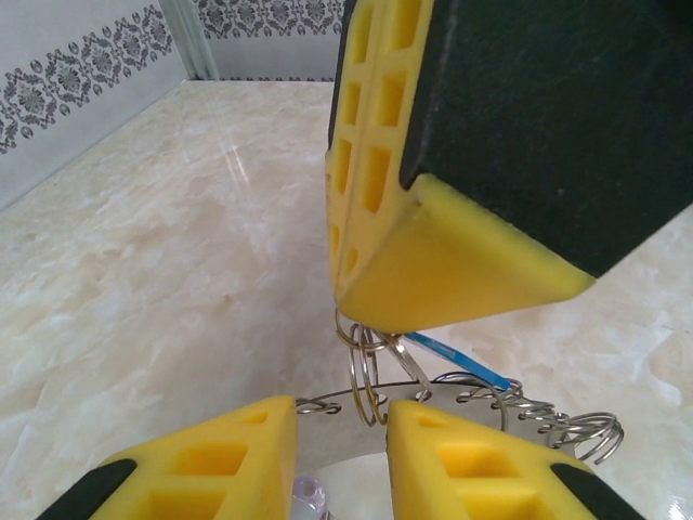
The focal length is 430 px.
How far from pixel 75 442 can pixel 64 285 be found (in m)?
0.160

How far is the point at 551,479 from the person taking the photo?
61mm

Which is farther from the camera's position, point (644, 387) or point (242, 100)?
point (242, 100)

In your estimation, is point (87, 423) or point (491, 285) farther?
point (87, 423)

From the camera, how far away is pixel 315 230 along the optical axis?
1.192 ft

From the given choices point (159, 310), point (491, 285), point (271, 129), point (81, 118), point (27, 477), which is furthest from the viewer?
point (81, 118)

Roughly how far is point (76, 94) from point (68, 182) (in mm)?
152

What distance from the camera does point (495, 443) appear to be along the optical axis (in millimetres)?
71

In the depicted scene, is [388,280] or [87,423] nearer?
[388,280]

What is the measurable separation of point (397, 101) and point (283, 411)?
6.0cm

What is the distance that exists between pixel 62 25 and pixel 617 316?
68.6 cm

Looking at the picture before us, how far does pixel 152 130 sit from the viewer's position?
566 millimetres

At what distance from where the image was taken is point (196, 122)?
22.08 inches

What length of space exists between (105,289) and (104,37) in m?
0.436

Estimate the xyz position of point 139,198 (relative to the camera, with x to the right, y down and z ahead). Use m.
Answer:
(-0.211, -0.068, 0.446)

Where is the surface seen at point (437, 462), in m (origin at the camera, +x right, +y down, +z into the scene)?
(0.015, 0.031, 0.065)

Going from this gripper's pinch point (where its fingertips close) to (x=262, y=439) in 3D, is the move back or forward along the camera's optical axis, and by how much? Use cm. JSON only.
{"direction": "back", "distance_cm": 2.2}

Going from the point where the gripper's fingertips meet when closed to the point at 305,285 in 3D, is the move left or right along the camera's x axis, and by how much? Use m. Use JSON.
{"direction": "left", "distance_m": 0.026}

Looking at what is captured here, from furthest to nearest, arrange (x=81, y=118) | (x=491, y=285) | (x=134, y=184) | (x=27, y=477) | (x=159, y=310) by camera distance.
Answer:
1. (x=81, y=118)
2. (x=134, y=184)
3. (x=159, y=310)
4. (x=27, y=477)
5. (x=491, y=285)

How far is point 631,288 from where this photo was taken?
270 mm

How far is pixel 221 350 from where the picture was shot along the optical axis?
0.289m

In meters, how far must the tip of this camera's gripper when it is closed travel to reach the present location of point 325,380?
0.171

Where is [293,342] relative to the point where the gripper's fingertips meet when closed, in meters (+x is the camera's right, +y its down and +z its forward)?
(-0.031, 0.018, 0.190)

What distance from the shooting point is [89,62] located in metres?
0.578

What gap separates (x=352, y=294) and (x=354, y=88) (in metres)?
0.039

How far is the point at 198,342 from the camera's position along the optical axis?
0.297 metres

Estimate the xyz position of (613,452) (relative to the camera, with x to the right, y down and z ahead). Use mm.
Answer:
(130, 90, 200)
